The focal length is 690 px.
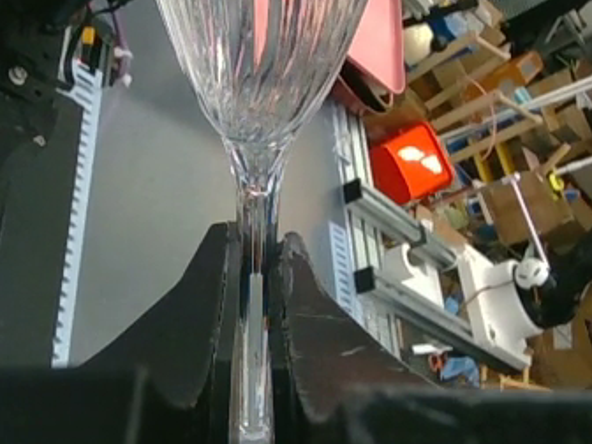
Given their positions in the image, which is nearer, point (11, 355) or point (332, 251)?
point (11, 355)

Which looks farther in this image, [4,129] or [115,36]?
[115,36]

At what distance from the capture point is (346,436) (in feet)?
0.110

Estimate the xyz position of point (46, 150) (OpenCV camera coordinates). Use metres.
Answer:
(-0.186, -0.053, 0.500)

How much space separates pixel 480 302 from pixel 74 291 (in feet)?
2.193

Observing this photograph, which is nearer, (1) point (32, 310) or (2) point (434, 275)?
(1) point (32, 310)

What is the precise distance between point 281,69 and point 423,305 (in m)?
0.795

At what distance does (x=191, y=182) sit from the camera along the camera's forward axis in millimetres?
634

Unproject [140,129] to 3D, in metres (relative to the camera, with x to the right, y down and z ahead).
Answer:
(-0.138, -0.082, 0.599)

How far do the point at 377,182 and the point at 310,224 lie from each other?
2.065 meters

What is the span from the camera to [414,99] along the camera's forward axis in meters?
3.144

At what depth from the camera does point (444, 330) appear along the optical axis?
91.5 centimetres

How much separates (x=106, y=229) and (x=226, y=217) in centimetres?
15.8

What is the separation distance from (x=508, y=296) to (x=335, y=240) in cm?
32.1

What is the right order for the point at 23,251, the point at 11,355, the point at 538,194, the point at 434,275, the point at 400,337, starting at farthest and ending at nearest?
the point at 538,194 > the point at 434,275 > the point at 400,337 > the point at 23,251 > the point at 11,355

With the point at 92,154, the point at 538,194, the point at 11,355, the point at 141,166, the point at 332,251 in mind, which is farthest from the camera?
the point at 538,194

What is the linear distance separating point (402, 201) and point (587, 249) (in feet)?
5.915

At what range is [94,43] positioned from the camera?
1.944ft

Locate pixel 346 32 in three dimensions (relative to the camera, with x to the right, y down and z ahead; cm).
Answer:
(0.9, -3.3, 11.7)

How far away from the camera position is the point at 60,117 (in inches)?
20.66

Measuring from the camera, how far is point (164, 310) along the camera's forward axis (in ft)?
0.323

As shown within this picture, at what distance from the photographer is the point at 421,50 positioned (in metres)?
2.900

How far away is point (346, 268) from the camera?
0.814m
